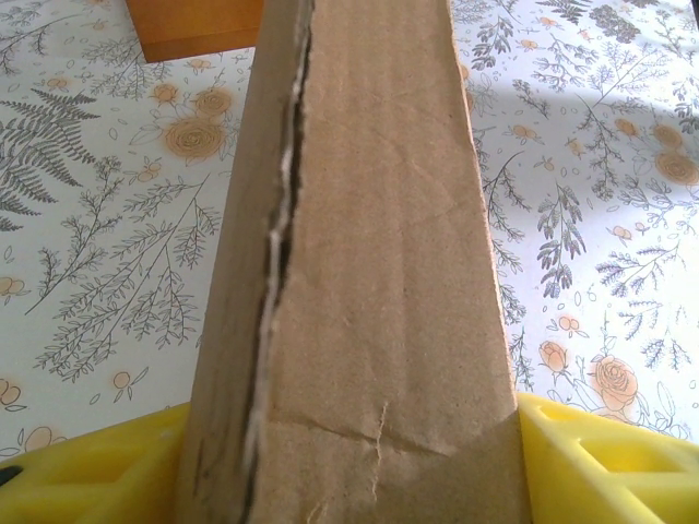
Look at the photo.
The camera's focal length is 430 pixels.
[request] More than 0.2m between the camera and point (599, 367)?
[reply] yes
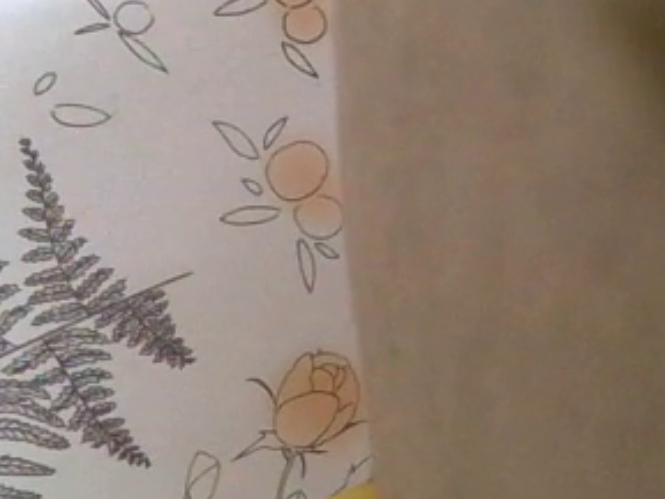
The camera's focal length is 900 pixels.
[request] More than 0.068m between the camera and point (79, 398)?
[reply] yes
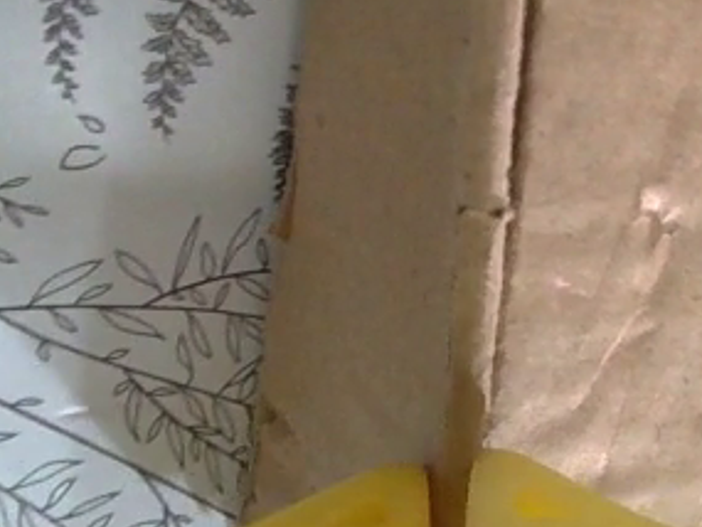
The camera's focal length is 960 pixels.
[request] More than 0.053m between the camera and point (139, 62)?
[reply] yes
